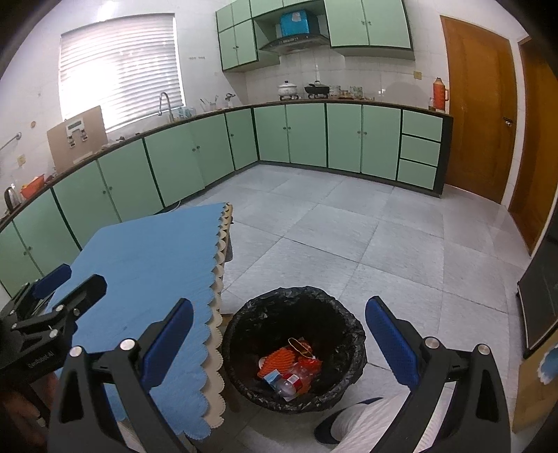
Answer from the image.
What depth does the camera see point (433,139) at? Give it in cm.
Maybe 131.2 cm.
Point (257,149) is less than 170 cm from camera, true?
No.
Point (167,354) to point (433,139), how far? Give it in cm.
201.7 cm or so.
